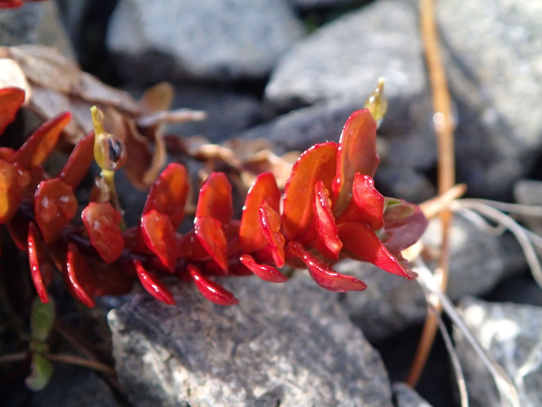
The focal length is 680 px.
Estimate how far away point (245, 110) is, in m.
0.108
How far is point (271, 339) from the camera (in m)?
0.069
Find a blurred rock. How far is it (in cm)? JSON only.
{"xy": [408, 296], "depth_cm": 9.1}
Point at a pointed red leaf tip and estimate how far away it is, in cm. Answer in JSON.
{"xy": [354, 156], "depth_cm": 5.9}
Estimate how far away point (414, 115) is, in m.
0.104
